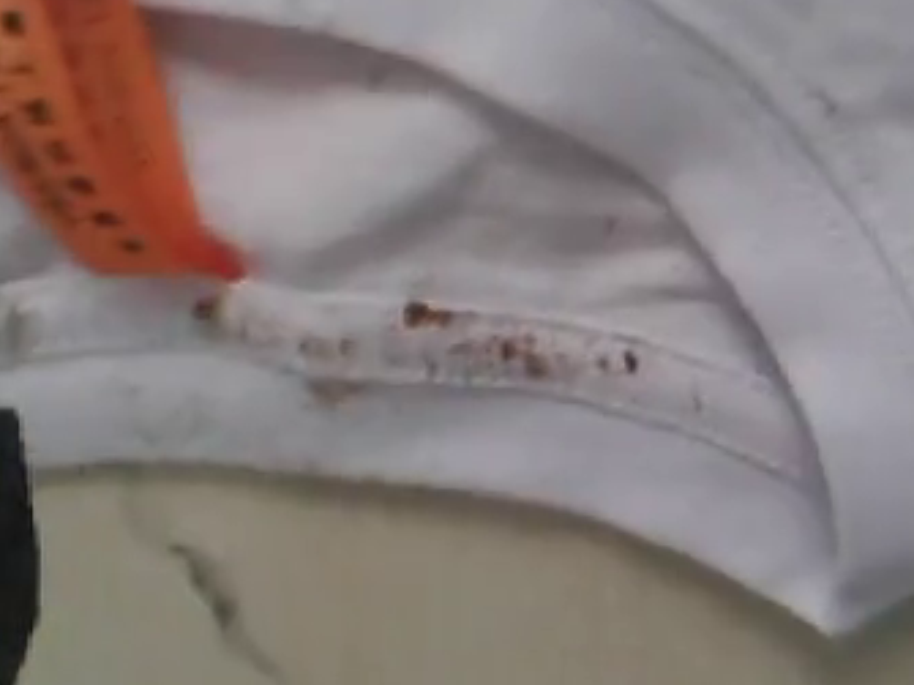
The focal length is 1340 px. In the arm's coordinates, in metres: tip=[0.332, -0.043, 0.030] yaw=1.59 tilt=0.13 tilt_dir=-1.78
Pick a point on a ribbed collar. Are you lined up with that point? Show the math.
Ribbed collar: at (590, 75)
Spot straight below the gripper: (613, 312)
Gap right in the picture: about -0.003 m
Gap up in the picture: about 0.029 m
Picture right, in the arm's axes = (cos(yaw), sin(yaw)) = (cos(1.59), sin(1.59)) = (-0.019, 1.000)
Picture up, in the arm's axes = (-sin(yaw), cos(yaw)) = (-1.000, -0.019)
Move = gap right * picture right + gap up * picture up = -0.003 * (-0.019, 1.000) + 0.029 * (-1.000, -0.019) = (-0.029, -0.004) m
Goal = tip + move = (0.332, -0.043) + (-0.029, -0.004) = (0.303, -0.047) m
Distance to move = sqrt((-0.029)^2 + (-0.004)^2) = 0.029 m
Lined up (within 0.02 m)? 0.029 >= 0.02, so no
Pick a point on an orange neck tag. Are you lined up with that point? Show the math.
Orange neck tag: at (58, 91)
Spot straight below the gripper: (613, 312)
Gap right in the picture: about -0.058 m
Gap up in the picture: about 0.029 m
Picture right, in the arm's axes = (cos(yaw), sin(yaw)) = (cos(1.59), sin(1.59)) = (-0.019, 1.000)
Picture up, in the arm's axes = (-sin(yaw), cos(yaw)) = (-1.000, -0.019)
Move = gap right * picture right + gap up * picture up = -0.058 * (-0.019, 1.000) + 0.029 * (-1.000, -0.019) = (-0.028, -0.059) m
Goal = tip + move = (0.332, -0.043) + (-0.028, -0.059) = (0.304, -0.102) m
Distance to move = sqrt((-0.028)^2 + (-0.059)^2) = 0.065 m
Lined up (within 0.02 m)? 0.065 >= 0.02, so no
